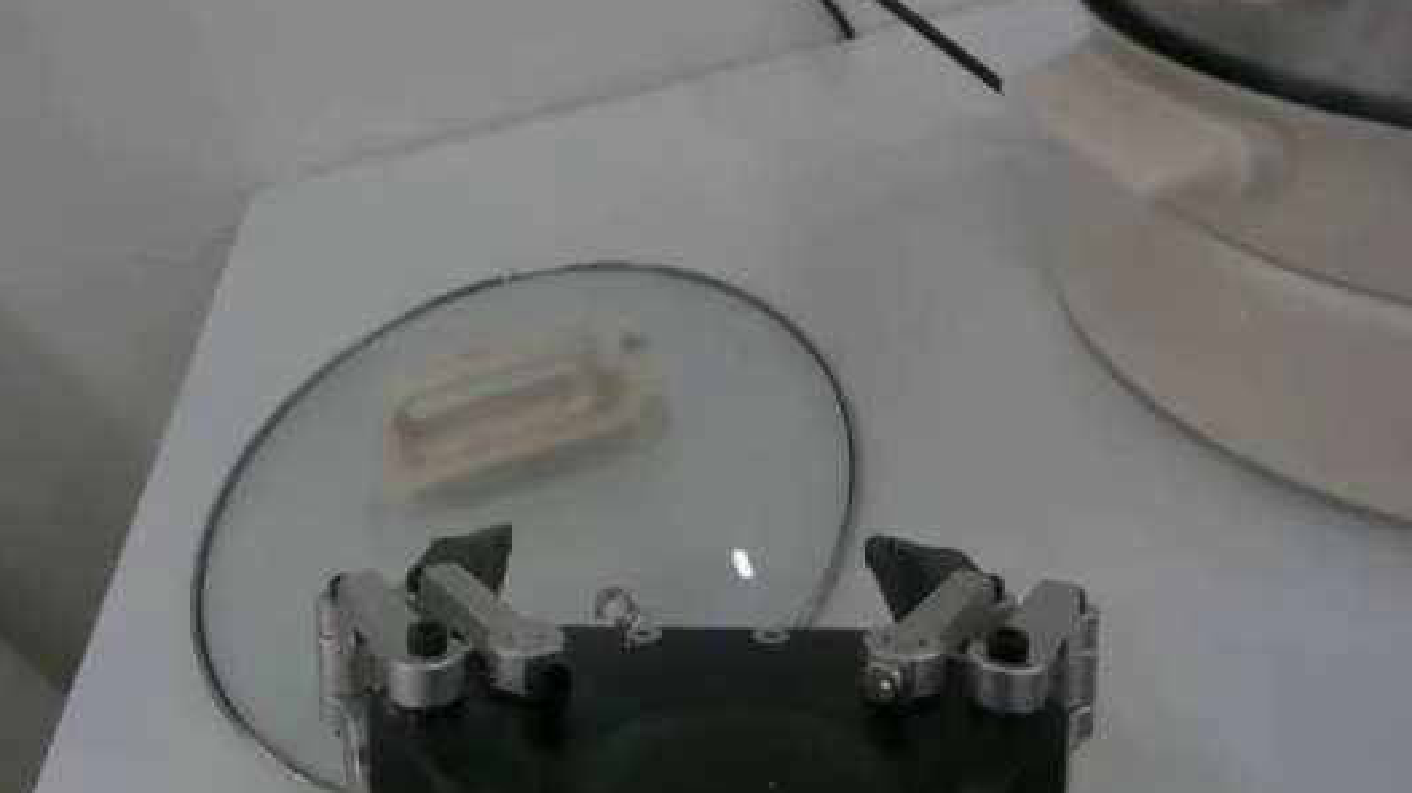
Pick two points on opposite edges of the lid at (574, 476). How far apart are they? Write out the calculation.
Real size ≈ 28.3 cm
Edge pixels: (193, 613), (836, 383)
Size in pixels = √((836 - 193)² + (613 - 383)²) = 683 px
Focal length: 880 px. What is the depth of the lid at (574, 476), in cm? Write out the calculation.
Depth = focal length · real size / size in pixels = 880 · 28.3 / 683 = 36.5 cm
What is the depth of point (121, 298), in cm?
67.2
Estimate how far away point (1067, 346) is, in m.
0.383
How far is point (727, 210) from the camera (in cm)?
51.1
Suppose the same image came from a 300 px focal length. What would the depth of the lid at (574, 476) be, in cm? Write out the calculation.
Depth = focal length · real size / size in pixels = 300 · 28.3 / 683 = 12.4 cm
